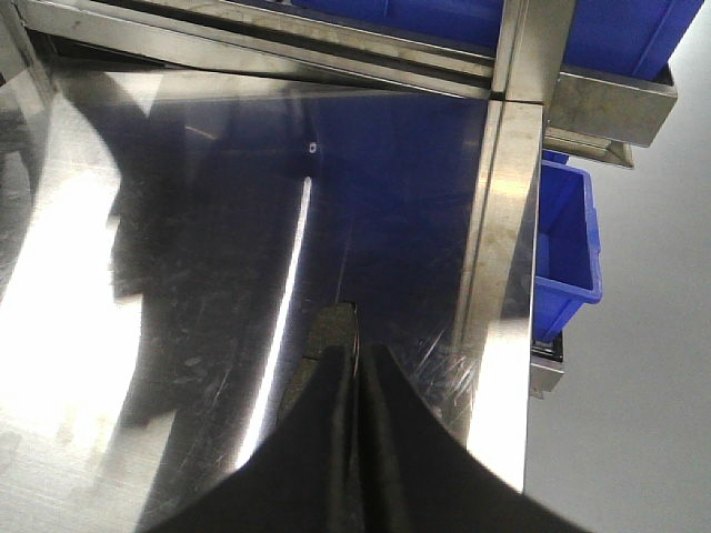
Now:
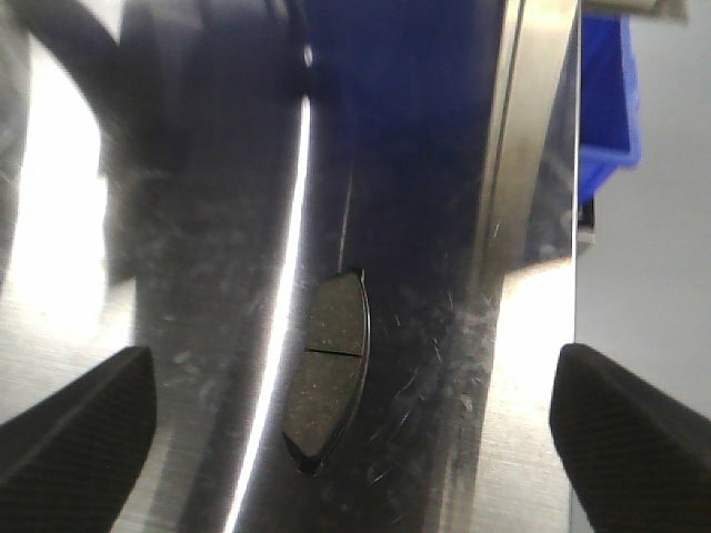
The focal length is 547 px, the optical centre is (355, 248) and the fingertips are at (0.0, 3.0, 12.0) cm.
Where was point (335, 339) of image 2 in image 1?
[329, 350]
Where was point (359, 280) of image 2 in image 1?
[353, 309]
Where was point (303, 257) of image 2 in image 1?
[305, 291]
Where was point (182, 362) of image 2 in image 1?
[193, 365]
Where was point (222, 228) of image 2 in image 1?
[238, 266]
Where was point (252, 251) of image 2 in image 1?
[263, 284]
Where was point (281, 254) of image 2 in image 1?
[286, 288]
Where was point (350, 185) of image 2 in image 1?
[348, 244]
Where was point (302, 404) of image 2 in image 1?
[297, 398]
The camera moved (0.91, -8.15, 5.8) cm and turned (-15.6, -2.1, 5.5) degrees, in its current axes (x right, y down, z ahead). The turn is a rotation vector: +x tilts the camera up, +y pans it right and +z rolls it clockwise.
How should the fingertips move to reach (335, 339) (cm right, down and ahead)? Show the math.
Match in image 1: (329, 350)
Lens distortion: small
With the camera's turn undone = (329, 350) rotated by (15.6, 2.1, -5.5) degrees = (352, 201)
Shift in y = 201 − 339 = -138 px
Pixels from centre = 201 − 248 = -47 px
Depth = (focal length × move down − pixels from centre × move ahead) / shift = (547 × (-8.15) − (-47) × 5.8) / (-138) = (-4458.05 − (-272.6)) / (-138) = -4185.45 / (-138) = 30.3 cm
Right of the camera = (x − centre x) × depth / focal length = (335 − 355) × 30.3 / 547 = -1.1 cm
Down from the camera = (y − centre y) × depth / focal length = (339 − 248) × 30.3 / 547 = 5.0 cm
Offset = (right, down, depth) − fingertips = (-1.1, 5.0, 30.3) − (0.0, 3.0, 12.0) = (-1.1, 2.0, 18.3) cm
Would closing now pinch that exact spot? no
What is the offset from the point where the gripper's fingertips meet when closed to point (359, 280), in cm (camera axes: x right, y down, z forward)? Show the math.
Match in image 1: (353, 309)
Lens distortion: small
With the camera's turn undone = (353, 309) rotated by (15.6, 2.1, -5.5) degrees = (372, 158)
Shift in y = 158 − 280 = -122 px
Pixels from centre = 158 − 248 = -90 px
Depth = (focal length × move down − pixels from centre × move ahead) / shift = (547 × (-8.15) − (-90) × 5.8) / (-122) = (-4458.05 − (-522)) / (-122) = -3936.05 / (-122) = 32.3 cm
Right of the camera = (x − centre x) × depth / focal length = (359 − 355) × 32.3 / 547 = 0.2 cm
Down from the camera = (y − centre y) × depth / focal length = (280 − 248) × 32.3 / 547 = 1.9 cm
Offset = (right, down, depth) − fingertips = (0.2, 1.9, 32.3) − (0.0, 3.0, 12.0) = (0.2, -1.1, 20.3) cm
Would closing now pinch that exact spot? no
